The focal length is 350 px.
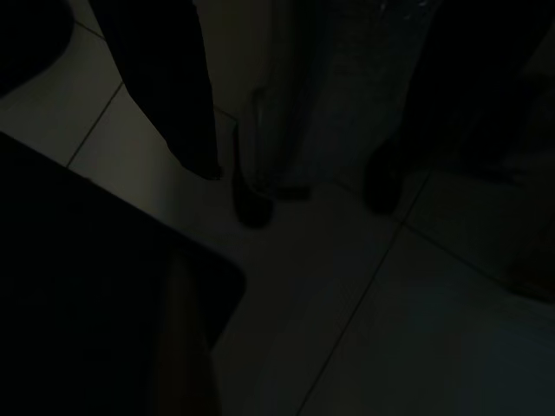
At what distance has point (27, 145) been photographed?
0.600 meters

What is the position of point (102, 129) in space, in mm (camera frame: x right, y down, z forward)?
(-312, -151, 607)

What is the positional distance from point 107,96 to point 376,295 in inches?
24.14

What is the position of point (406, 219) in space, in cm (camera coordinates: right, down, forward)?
(24.3, 1.0, 65.2)

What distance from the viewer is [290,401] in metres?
0.649

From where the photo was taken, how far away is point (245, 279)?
2.066 ft

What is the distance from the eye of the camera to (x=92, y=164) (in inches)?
23.91

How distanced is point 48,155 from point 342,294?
1.927 feet

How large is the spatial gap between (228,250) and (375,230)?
27.5 centimetres

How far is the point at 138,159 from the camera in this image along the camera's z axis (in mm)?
612

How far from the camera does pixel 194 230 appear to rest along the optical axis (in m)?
0.619

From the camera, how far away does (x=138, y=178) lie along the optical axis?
2.009 ft

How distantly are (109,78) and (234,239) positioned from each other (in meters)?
0.364

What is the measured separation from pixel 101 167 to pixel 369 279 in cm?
53.0

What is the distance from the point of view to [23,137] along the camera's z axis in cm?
60.1

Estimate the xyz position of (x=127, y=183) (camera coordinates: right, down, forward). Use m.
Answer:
(-0.268, -0.055, 0.612)

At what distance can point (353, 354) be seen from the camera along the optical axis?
2.150 feet

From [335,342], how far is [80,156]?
57.7 cm
